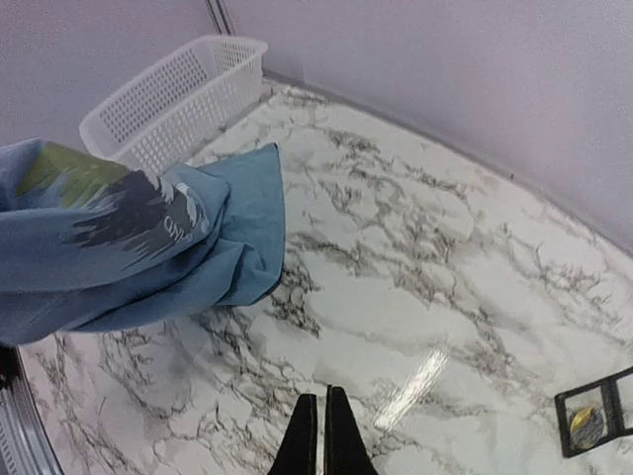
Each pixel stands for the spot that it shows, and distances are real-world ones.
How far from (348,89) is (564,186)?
1.268 ft

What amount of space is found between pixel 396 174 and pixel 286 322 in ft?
0.801

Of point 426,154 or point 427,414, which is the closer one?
point 427,414

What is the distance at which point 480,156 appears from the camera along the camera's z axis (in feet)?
1.452

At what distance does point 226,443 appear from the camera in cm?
29.9

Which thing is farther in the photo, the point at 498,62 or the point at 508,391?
the point at 498,62

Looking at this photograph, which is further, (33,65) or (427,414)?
(33,65)

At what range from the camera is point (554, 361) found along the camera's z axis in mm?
276

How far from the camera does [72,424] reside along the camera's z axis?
328 mm

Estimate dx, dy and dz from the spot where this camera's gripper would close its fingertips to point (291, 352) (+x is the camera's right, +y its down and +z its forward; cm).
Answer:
(-1.9, 7.3, 25.1)

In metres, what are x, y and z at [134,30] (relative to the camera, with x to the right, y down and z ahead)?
(-0.358, -0.419, 0.549)

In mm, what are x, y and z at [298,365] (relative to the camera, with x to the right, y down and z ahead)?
(-11, 135, 336)

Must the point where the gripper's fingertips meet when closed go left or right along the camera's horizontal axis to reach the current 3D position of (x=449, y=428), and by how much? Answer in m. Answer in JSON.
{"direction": "right", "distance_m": 0.133}

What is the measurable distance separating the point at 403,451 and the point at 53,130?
776 mm

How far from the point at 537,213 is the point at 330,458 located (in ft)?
1.428

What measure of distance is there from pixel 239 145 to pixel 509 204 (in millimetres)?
424

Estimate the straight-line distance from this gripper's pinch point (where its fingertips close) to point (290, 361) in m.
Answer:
0.260

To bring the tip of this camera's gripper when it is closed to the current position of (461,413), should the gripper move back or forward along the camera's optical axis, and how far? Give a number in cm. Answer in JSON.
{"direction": "forward", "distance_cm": 18.2}

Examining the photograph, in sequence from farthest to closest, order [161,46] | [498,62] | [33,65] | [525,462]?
[161,46]
[33,65]
[498,62]
[525,462]

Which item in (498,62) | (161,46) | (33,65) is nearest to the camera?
(498,62)

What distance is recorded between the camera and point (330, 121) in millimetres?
542

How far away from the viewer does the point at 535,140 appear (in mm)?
355

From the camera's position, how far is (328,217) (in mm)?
432

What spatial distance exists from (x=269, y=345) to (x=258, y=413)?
74 millimetres

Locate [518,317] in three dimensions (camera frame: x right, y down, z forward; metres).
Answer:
(0.227, 0.089, 0.313)

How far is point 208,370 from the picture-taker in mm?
349

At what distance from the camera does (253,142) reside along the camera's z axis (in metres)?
0.547
